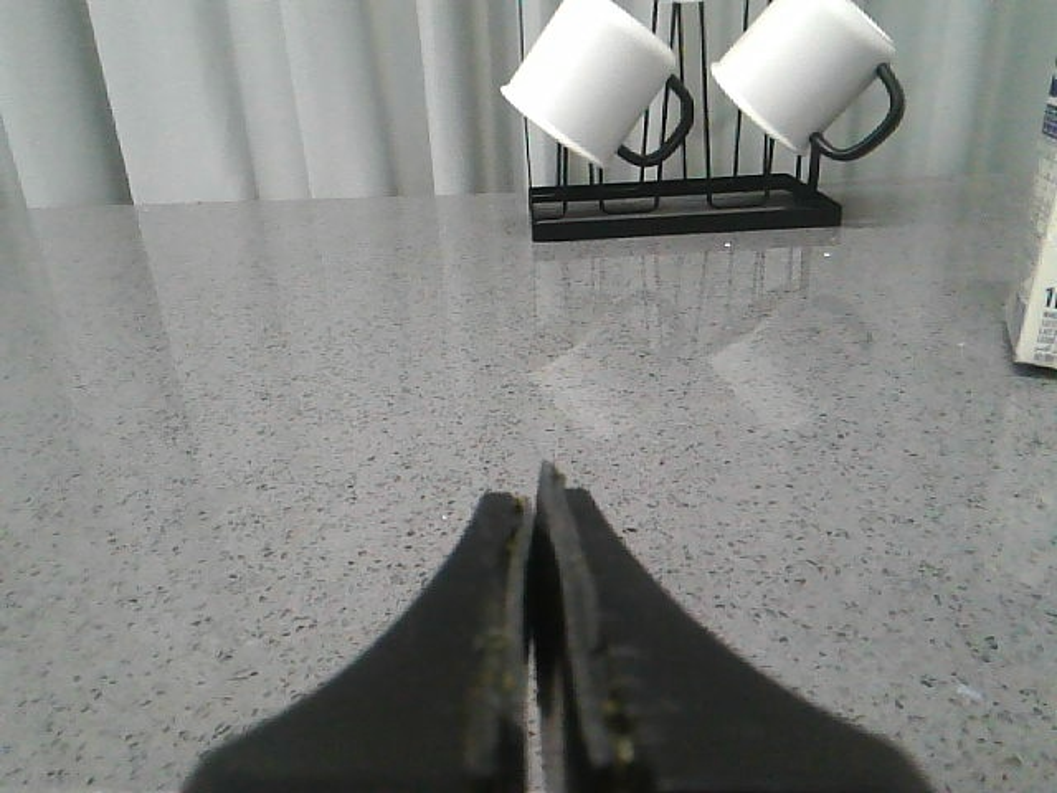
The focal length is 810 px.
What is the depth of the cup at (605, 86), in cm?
56.3
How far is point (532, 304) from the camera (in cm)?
47.5
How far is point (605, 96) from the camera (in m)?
0.525
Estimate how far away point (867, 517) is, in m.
0.266
